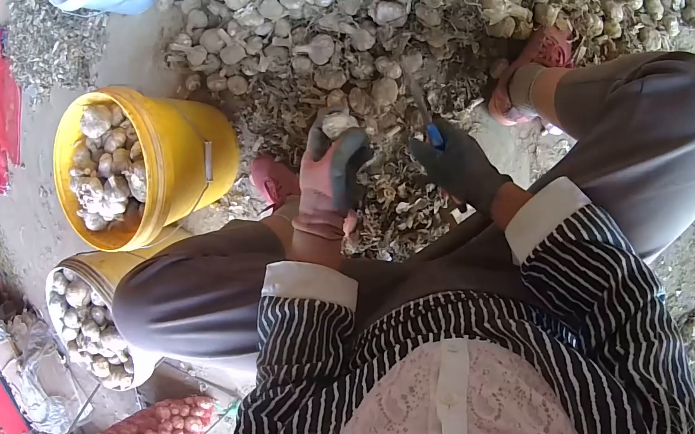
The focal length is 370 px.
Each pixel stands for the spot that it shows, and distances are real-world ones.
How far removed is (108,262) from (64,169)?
21.0 centimetres

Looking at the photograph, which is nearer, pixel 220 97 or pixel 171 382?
pixel 220 97

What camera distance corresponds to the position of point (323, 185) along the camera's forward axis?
42.3 cm

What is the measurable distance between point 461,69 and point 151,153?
568 mm

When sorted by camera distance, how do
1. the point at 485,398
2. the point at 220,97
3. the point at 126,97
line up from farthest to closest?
the point at 220,97 → the point at 126,97 → the point at 485,398

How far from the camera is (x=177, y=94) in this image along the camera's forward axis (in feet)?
2.627

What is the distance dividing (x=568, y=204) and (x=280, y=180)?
532mm

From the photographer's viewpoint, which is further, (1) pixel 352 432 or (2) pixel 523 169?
(2) pixel 523 169

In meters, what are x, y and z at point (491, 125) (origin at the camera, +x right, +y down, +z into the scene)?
(0.287, -0.179, 0.667)

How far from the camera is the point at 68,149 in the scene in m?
0.562

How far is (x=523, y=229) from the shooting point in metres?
0.357

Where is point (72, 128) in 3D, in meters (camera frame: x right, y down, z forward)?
(-0.522, -0.167, 0.535)

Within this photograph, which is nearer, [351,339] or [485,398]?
[485,398]

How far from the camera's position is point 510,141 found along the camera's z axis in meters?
0.668

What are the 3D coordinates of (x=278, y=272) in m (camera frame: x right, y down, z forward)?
(-0.083, 0.066, 0.430)

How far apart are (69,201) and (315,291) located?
21.61 inches

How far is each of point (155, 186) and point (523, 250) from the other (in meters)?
0.513

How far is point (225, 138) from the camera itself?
0.754 metres

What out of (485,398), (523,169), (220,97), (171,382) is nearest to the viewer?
(485,398)

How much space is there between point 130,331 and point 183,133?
338mm

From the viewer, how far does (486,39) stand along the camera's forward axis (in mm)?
577

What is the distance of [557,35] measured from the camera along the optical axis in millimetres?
528

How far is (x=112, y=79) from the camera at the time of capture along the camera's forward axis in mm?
856
